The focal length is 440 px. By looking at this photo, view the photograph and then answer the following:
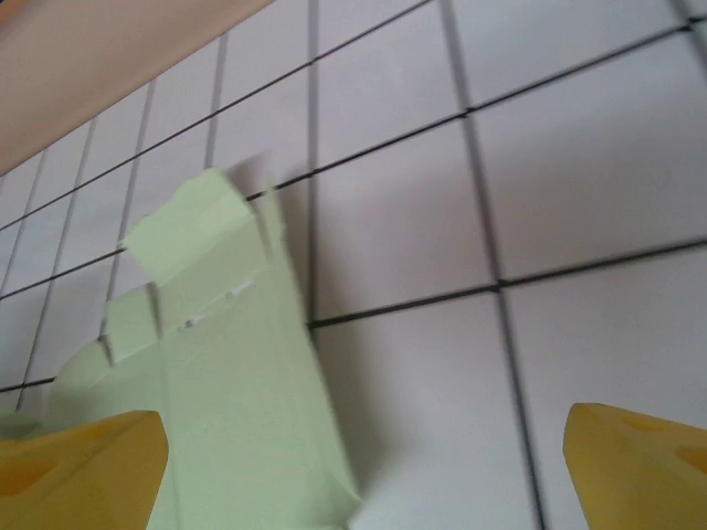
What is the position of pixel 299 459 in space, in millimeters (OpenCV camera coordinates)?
(-26, 93, 212)

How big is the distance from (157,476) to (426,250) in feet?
0.516

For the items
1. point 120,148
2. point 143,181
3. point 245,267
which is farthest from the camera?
point 120,148

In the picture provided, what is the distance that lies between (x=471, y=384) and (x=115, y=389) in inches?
9.79

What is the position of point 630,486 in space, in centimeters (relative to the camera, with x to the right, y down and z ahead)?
(4.6, 3.6, 7.2)

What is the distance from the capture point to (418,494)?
0.589 ft

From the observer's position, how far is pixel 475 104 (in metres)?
0.232

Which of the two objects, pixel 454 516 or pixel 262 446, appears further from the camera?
pixel 262 446

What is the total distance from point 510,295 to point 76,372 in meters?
0.322

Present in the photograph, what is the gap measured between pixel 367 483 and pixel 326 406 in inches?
1.51

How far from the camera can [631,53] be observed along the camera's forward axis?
19.8 centimetres

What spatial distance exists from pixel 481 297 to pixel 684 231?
80 millimetres

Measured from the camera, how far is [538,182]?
0.200 m

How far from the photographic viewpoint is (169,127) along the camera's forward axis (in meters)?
0.393

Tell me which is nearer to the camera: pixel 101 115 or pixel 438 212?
pixel 438 212

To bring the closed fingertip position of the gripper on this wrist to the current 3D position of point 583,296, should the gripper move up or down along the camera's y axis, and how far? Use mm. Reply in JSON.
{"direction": "up", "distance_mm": 24}

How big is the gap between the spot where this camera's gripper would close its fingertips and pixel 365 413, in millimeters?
116

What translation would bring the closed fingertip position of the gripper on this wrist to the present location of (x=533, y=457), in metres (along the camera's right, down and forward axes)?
(0.066, 0.037, 0.070)

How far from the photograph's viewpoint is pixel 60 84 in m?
0.493

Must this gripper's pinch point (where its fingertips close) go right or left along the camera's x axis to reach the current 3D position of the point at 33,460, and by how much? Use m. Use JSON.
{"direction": "left", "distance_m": 0.055}

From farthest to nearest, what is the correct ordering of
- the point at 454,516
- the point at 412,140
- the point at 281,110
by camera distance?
the point at 281,110 → the point at 412,140 → the point at 454,516

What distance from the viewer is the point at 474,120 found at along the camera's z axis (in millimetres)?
229

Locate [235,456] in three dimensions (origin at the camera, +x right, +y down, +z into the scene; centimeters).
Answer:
(-6.3, 10.0, 23.2)

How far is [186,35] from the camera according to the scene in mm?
432

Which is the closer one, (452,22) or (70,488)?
(70,488)

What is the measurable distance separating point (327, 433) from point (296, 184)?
153 mm

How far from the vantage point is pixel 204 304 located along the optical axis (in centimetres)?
28.7
